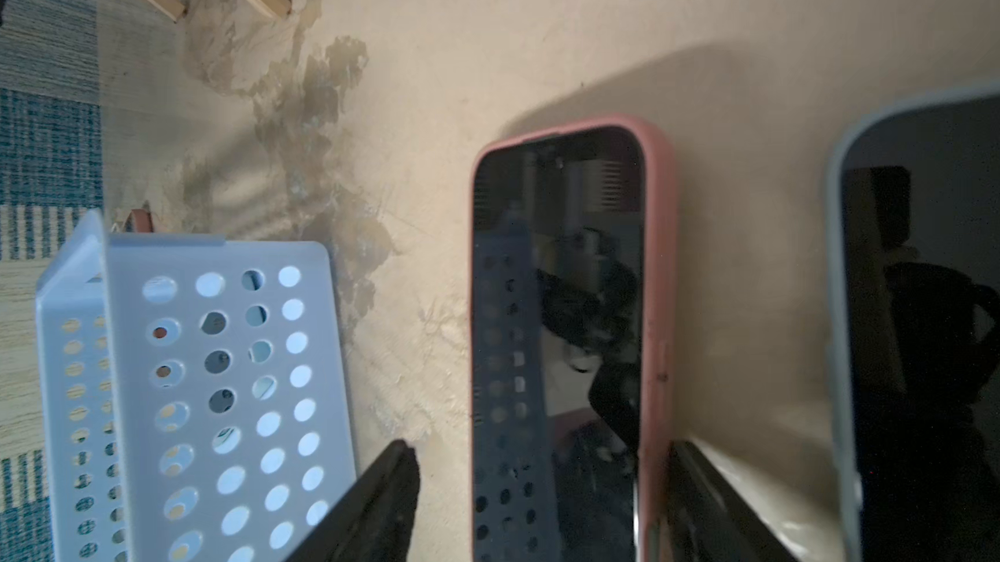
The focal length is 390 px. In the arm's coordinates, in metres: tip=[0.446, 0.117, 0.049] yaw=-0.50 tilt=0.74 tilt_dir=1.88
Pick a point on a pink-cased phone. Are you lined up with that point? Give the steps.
Pink-cased phone: at (652, 477)
Spot straight below the gripper: (569, 445)
Error right in the picture ≈ 0.022 m
Error up in the picture ≈ -0.001 m
Picture right, in the arm's axes = (cos(yaw), sin(yaw)) = (cos(-0.50), sin(-0.50)) = (0.878, -0.479)
Picture up, in the arm's axes = (-sin(yaw), cos(yaw)) = (0.479, 0.878)
Move = error right × picture right + error up × picture up = 0.022 × (0.878, -0.479) + (-0.001) × (0.479, 0.878) = (0.019, -0.011) m
New position = tip + move = (0.446, 0.117) + (0.019, -0.011) = (0.465, 0.106) m
Distance to move = √(0.019² + (-0.011)²) = 0.022 m
Lined up (within 0.02 m)? 0.022 ≥ 0.02, so no
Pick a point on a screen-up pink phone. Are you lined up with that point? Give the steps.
Screen-up pink phone: at (574, 188)
Spot straight below the gripper: (569, 445)
Error right in the picture ≈ 0.000 m
Error up in the picture ≈ 0.066 m
Picture right, in the arm's axes = (cos(yaw), sin(yaw)) = (cos(-0.50), sin(-0.50)) = (0.878, -0.479)
Picture up, in the arm's axes = (-sin(yaw), cos(yaw)) = (0.479, 0.878)
Move = error right × picture right + error up × picture up = 0.000 × (0.878, -0.479) + 0.066 × (0.479, 0.878) = (0.032, 0.058) m
New position = tip + move = (0.446, 0.117) + (0.032, 0.058) = (0.478, 0.175) m
Distance to move = √(0.032² + 0.058²) = 0.066 m
Lined up (within 0.02 m)? 0.066 ≥ 0.02, so no
